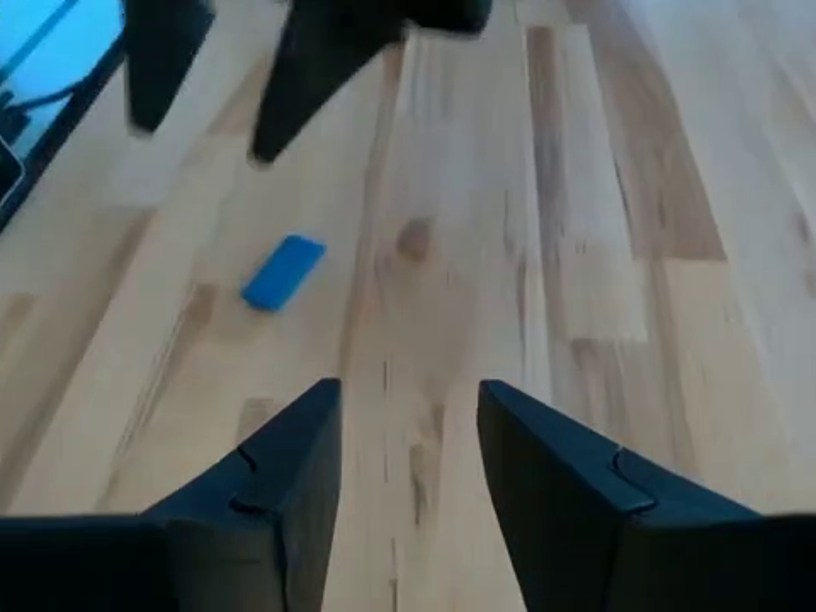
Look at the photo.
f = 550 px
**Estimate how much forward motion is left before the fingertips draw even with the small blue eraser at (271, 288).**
163 millimeters

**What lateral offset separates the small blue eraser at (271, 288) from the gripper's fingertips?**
58 millimeters to the left

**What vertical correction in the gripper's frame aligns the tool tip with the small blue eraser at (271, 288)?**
32 millimeters down

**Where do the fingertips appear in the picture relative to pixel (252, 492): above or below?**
above

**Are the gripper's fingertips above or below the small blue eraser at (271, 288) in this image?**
below

